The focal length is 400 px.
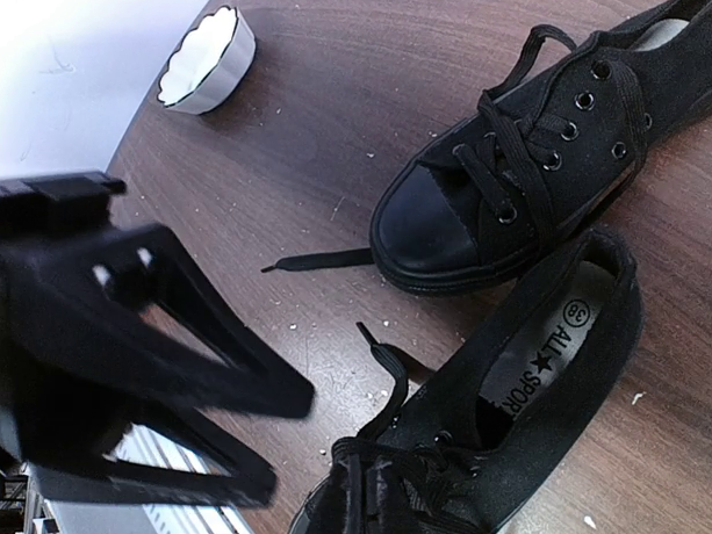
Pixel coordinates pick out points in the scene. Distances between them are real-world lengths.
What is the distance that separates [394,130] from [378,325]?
0.439ft

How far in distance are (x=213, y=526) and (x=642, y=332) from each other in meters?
0.347

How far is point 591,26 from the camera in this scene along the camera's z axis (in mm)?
197

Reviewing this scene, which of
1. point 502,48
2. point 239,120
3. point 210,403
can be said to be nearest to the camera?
point 210,403

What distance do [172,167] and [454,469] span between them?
1.406 ft

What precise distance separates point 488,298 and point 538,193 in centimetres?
7.0

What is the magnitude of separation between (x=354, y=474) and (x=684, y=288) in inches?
7.17

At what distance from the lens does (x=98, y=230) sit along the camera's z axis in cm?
10.8

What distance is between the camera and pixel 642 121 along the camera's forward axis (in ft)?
0.411

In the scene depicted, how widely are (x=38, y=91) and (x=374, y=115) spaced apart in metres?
0.585

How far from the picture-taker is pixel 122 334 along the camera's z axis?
0.075 m

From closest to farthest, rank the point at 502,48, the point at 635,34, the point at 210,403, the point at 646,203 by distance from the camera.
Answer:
the point at 210,403 → the point at 635,34 → the point at 646,203 → the point at 502,48

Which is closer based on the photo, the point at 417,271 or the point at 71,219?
the point at 71,219

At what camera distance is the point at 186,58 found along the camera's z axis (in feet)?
1.330

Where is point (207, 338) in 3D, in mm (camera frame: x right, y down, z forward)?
(-45, 22, 113)

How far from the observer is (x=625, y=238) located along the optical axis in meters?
0.172

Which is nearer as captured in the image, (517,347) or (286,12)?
(517,347)

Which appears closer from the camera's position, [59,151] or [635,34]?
[635,34]

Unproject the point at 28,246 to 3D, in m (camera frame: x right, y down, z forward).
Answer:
(-0.087, -0.005, 0.080)

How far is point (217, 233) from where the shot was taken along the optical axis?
1.124 ft

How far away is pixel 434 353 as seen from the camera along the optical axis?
0.708 feet

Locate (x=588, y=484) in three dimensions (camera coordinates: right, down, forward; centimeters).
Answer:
(11.7, 11.1, 15.4)

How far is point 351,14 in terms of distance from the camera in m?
0.319
